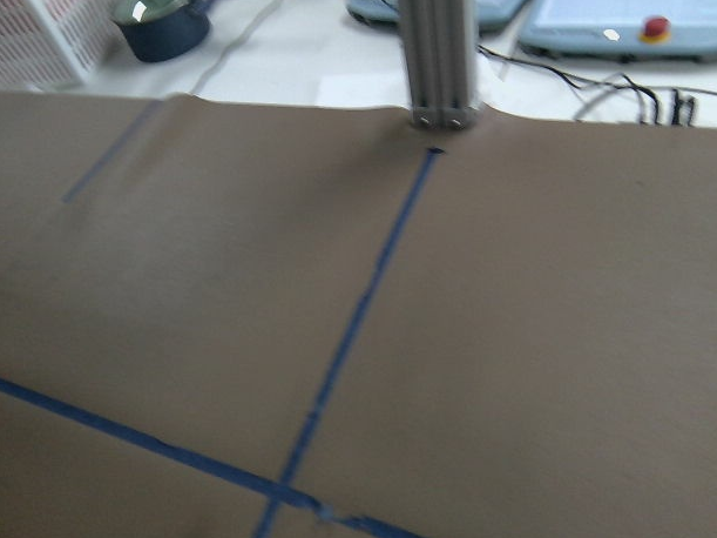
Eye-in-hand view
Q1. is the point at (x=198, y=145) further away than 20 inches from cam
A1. Yes

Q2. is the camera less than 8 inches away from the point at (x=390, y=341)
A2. No

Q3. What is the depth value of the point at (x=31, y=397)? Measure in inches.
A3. 17.9 inches

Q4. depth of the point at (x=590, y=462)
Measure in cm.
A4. 33.1 centimetres

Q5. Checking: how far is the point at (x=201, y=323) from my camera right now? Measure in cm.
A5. 46.5 centimetres

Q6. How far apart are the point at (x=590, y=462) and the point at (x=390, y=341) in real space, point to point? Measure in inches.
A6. 6.1 inches

